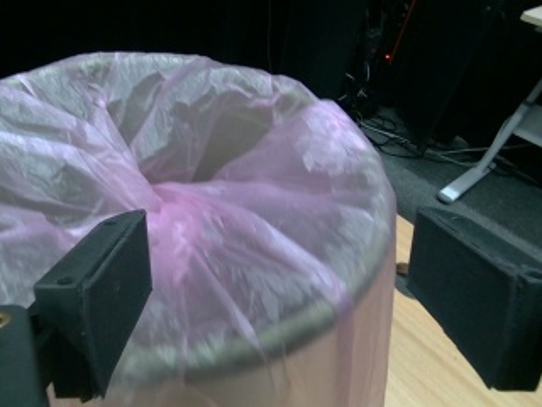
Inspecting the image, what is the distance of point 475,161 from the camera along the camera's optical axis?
188.1 centimetres

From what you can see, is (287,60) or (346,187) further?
(287,60)

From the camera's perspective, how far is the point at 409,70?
71.85 inches

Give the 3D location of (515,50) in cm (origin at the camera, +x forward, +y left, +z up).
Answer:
(154.6, -99.2, 62.3)

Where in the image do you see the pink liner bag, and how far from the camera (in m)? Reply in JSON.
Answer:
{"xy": [171, 211], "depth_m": 0.172}

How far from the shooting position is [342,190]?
0.575 ft

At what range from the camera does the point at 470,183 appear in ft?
5.626

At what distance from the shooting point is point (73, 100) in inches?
8.01

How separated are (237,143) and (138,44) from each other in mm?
1303

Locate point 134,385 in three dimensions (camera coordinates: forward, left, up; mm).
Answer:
(89, 34, -45)

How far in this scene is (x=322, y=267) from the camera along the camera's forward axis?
0.134 meters

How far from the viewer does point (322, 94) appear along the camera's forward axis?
5.478ft

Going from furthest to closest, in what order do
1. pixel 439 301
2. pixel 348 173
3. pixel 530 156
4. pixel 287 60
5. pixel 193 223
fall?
pixel 530 156 → pixel 287 60 → pixel 348 173 → pixel 193 223 → pixel 439 301

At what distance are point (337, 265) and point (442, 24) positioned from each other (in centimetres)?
177.3

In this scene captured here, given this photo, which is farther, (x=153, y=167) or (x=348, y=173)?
(x=153, y=167)

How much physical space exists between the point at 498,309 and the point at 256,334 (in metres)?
0.068

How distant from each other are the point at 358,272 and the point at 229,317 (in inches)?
2.05

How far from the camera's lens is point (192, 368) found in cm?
10.6
